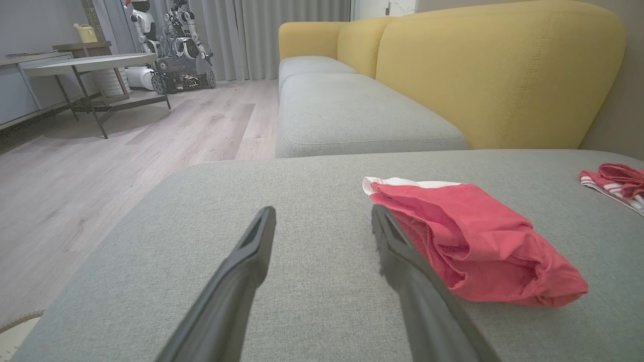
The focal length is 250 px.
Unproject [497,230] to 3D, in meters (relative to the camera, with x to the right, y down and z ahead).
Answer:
(0.157, 0.035, 0.217)

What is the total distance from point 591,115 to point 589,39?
0.217 m

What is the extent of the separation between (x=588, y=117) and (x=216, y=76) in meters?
3.796

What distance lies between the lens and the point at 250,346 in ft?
0.646

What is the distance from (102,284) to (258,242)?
28.9 centimetres

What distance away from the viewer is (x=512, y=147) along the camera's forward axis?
0.674 meters

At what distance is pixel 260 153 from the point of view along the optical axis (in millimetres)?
1378

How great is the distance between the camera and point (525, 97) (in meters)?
0.606

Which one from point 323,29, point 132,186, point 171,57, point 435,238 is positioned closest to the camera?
point 435,238

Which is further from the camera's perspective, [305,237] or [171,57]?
[171,57]

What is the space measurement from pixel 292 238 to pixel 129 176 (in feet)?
4.153

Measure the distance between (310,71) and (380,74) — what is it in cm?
47.0

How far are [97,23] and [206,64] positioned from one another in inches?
42.16

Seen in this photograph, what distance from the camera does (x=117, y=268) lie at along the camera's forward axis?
0.273m

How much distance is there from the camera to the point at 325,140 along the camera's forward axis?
0.664 m

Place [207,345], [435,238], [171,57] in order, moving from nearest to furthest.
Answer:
[207,345] < [435,238] < [171,57]

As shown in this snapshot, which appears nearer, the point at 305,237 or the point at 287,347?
the point at 287,347

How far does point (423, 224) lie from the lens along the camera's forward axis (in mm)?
211

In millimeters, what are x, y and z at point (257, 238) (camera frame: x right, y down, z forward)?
(-22, 16, 84)

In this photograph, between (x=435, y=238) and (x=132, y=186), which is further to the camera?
(x=132, y=186)

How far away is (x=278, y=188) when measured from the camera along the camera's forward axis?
0.389m

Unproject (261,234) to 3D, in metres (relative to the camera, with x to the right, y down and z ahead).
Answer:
(-0.021, 0.015, 0.086)

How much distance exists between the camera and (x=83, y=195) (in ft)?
3.411
